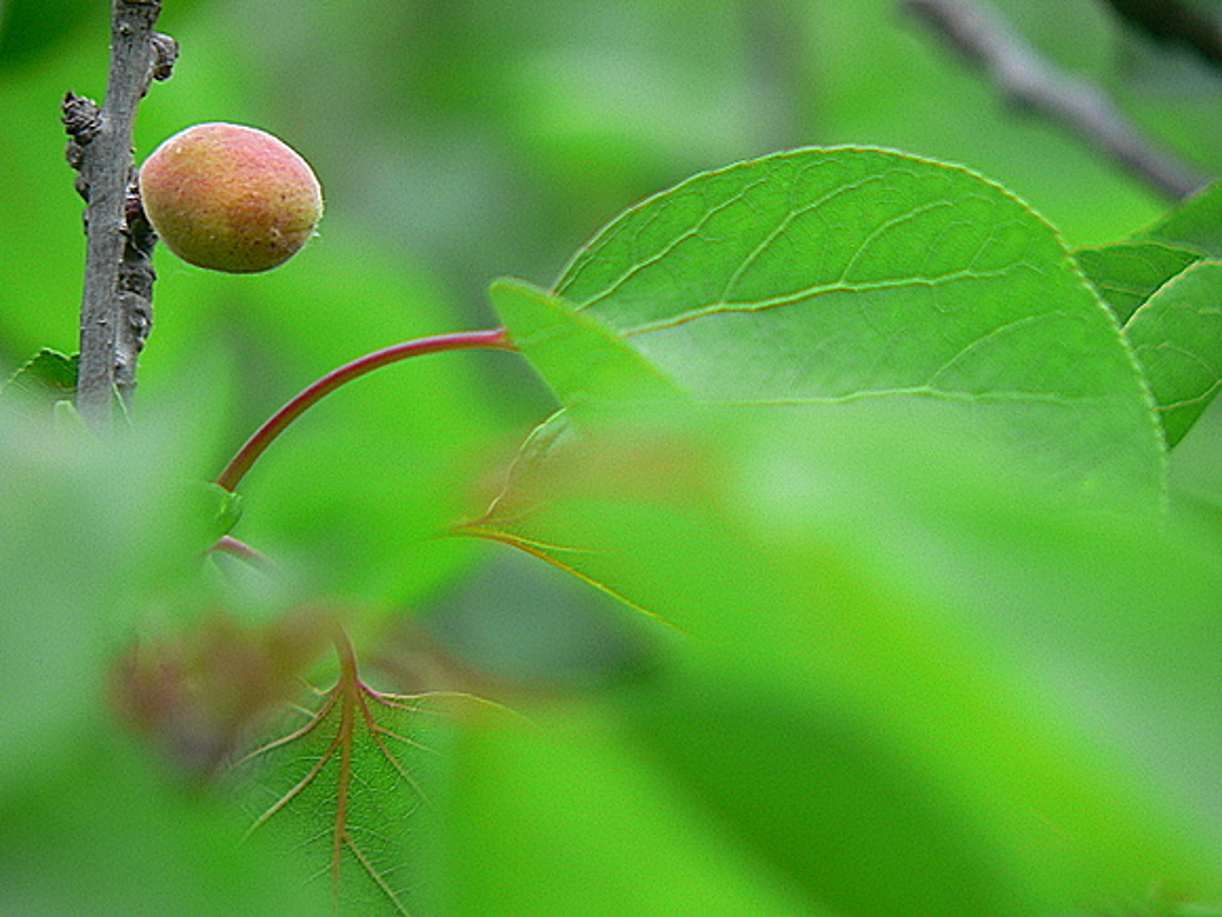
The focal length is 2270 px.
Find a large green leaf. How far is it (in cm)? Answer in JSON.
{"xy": [877, 306], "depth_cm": 27.7}
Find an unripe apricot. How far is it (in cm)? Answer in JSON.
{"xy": [230, 197], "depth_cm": 31.6}
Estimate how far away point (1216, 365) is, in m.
0.30
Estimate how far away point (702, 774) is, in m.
0.20
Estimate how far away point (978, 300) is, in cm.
27.2
